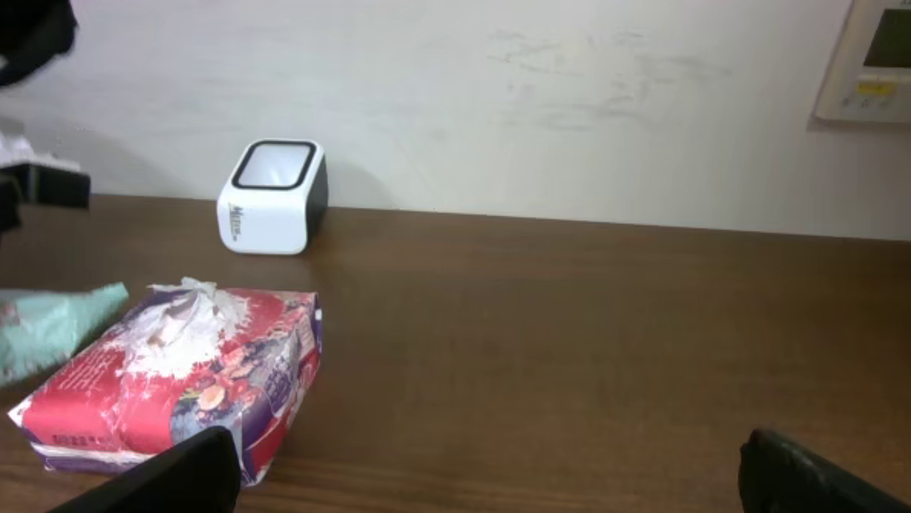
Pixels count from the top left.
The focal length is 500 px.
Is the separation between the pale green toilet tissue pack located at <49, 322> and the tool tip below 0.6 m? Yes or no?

yes

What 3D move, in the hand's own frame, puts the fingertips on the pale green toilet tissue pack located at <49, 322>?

left by 0.287 m, down by 0.093 m, forward by 0.208 m

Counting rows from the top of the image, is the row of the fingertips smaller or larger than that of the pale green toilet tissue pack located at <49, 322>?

larger

